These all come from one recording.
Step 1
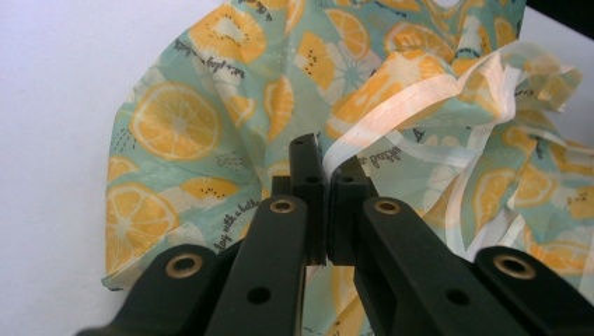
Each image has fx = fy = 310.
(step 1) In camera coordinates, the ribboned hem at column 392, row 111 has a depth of 105 mm.
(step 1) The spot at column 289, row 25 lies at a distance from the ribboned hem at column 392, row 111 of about 96 mm.
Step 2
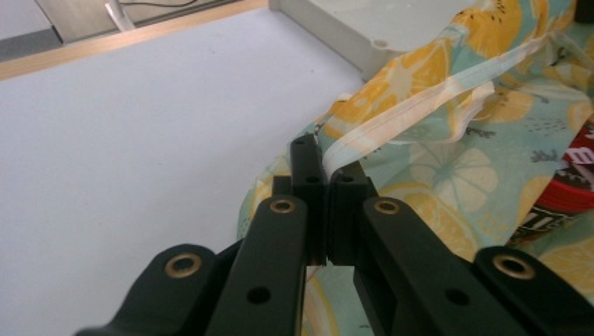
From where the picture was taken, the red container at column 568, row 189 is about 139 mm away.
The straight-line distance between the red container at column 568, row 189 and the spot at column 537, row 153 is 20 mm.
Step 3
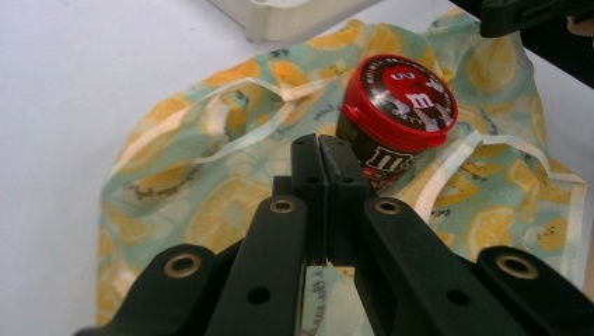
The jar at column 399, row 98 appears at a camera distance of 166 mm.
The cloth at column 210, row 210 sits 148 mm from the camera.
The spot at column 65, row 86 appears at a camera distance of 209 mm.
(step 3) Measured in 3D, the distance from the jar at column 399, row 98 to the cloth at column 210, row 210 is 116 mm.
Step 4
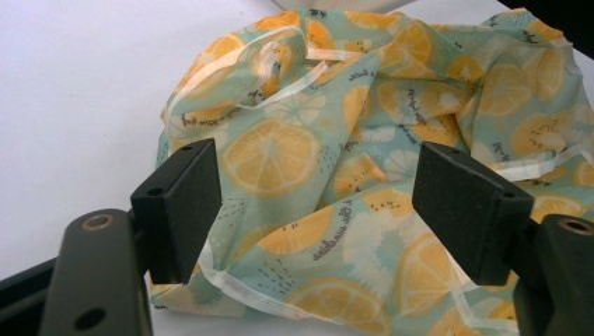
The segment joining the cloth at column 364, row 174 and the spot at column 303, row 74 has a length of 82 mm.
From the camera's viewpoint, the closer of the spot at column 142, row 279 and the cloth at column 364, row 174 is the spot at column 142, row 279.
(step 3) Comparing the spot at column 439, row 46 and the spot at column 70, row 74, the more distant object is the spot at column 439, row 46.
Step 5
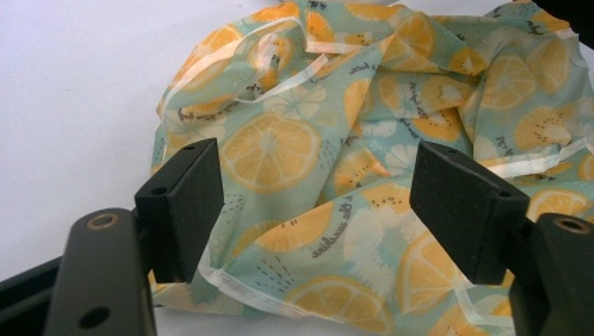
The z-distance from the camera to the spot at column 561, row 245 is 60 mm.
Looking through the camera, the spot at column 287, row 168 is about 153 mm away.
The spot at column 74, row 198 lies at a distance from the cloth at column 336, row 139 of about 145 mm.
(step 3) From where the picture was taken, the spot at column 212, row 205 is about 148 mm away.
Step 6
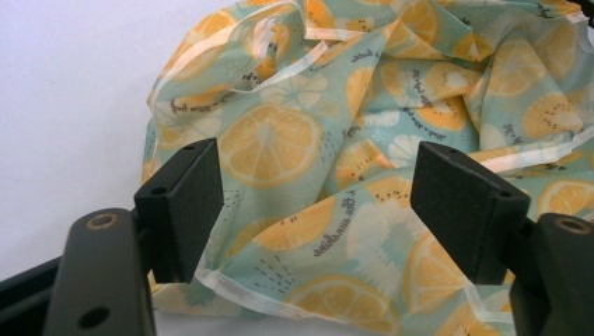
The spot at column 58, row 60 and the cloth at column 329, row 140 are 187 mm apart.
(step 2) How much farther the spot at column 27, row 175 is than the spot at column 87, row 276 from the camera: 35 mm.
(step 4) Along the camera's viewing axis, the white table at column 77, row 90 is 205 mm out.
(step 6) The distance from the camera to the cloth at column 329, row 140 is 150 mm.
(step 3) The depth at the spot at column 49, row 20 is 239 mm.
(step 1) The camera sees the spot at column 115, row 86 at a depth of 215 mm.
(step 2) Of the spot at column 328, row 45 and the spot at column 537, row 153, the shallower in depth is the spot at column 537, row 153.
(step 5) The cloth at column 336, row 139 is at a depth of 161 mm.
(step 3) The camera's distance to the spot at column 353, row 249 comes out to 84 mm.
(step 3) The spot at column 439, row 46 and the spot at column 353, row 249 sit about 233 mm from each other.
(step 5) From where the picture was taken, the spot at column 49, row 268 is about 65 mm away.
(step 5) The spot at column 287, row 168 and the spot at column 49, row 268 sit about 103 mm from each other.
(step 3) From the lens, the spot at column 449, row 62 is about 252 mm away.
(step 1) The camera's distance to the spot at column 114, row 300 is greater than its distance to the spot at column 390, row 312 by 79 mm.
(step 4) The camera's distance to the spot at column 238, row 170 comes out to 159 mm.
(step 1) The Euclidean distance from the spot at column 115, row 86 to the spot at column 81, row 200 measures 91 mm.
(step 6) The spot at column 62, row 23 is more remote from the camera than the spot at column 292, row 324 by 68 mm.
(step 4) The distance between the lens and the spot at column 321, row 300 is 137 mm.
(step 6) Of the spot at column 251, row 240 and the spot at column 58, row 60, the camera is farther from the spot at column 58, row 60.
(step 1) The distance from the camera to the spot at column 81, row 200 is 168 mm.
